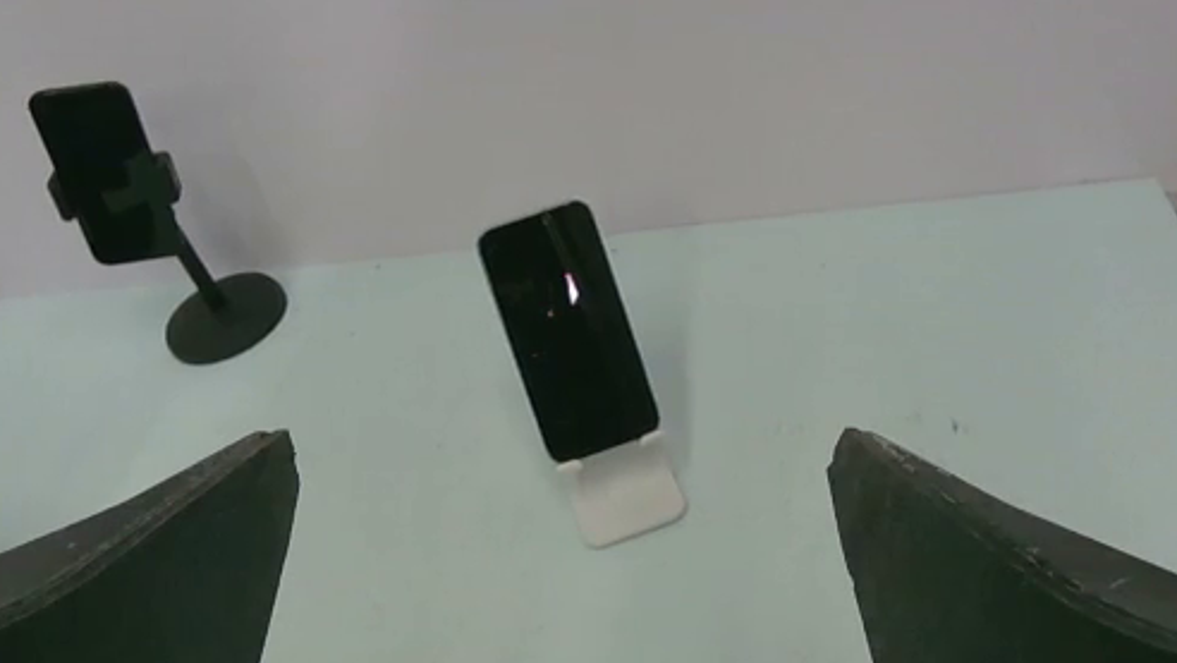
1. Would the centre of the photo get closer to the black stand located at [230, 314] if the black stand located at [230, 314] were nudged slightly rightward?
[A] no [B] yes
B
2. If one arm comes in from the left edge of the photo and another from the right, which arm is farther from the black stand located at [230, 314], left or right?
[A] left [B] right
B
